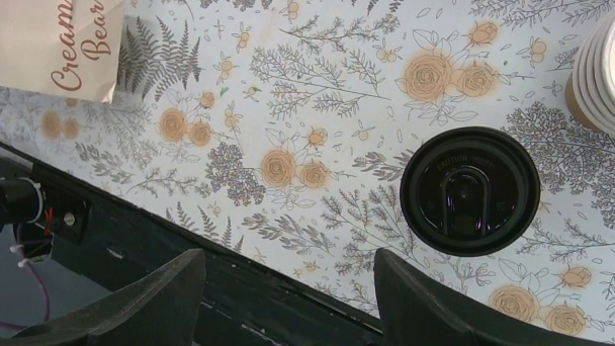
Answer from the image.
| L/R offset from the jaws to the beige paper bag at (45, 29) (cm; use signs: + is right) | -23.3 |
| fingers to the lid at (469, 192) forward along the gripper's axis (cm) | 9.3 |
| forward reach from the fingertips to the beige paper bag (cm) | 28.4 |
